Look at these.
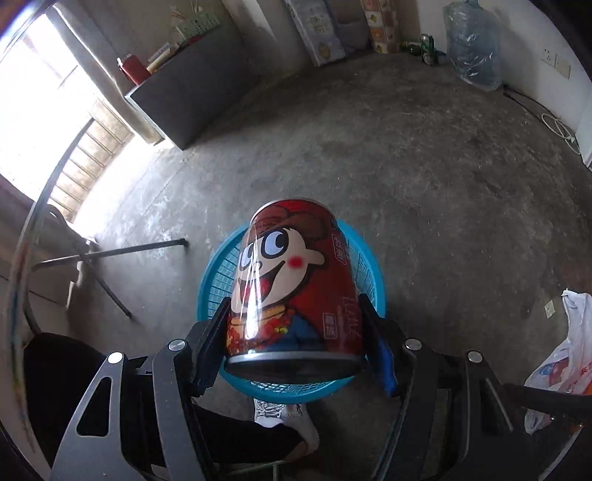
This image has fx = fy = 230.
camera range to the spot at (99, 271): 0.813 m
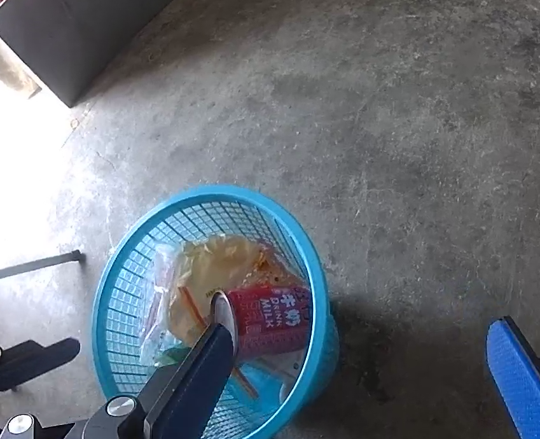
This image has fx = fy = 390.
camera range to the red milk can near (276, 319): 0.313 m
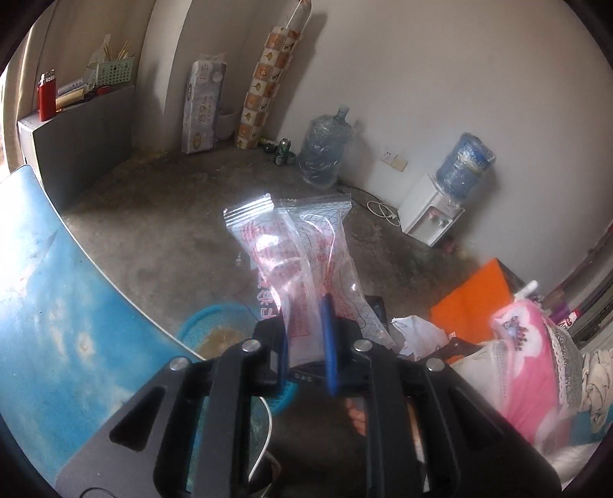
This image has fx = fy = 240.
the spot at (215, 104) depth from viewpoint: 0.962 m
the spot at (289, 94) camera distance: 1.187 m
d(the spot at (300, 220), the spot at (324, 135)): 1.104 m
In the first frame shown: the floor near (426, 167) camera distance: 0.477 m
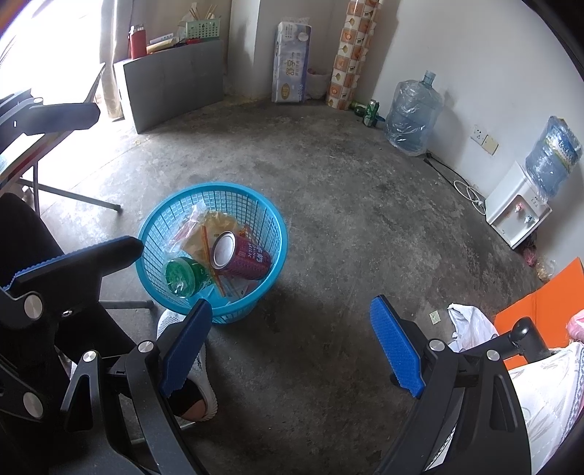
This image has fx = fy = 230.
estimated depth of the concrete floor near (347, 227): 0.640 m
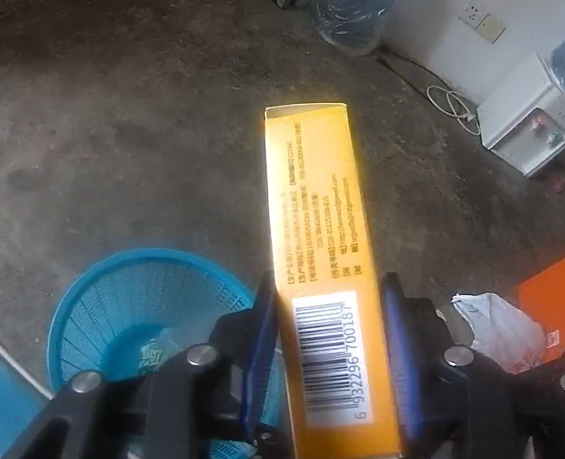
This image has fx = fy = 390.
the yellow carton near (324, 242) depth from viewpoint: 0.111 m
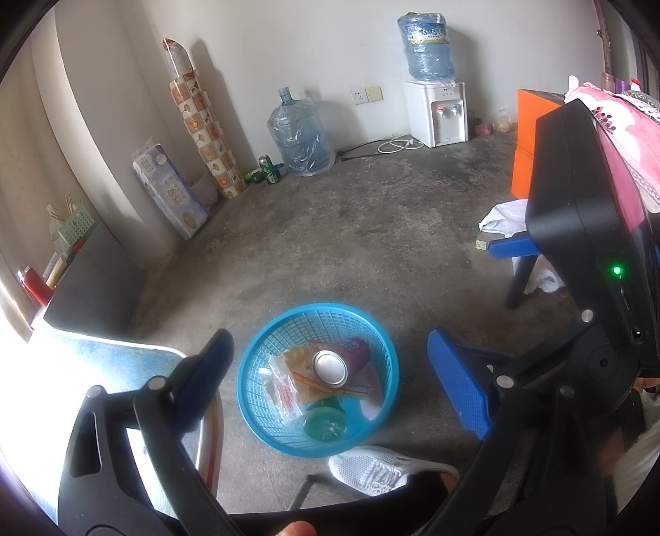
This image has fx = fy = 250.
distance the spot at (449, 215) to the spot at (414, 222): 0.127 m
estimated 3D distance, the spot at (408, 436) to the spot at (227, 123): 1.546 m
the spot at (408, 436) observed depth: 0.383 m
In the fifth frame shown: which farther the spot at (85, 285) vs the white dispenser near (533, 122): the white dispenser near (533, 122)
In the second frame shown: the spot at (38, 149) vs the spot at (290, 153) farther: the spot at (38, 149)
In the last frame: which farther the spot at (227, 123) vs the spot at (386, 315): the spot at (227, 123)
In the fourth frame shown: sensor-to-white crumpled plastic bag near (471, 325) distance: 0.411 m
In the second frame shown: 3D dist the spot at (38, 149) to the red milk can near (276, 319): 1.003 m
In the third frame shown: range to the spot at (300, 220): 0.140 m
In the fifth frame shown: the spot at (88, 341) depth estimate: 0.405 m
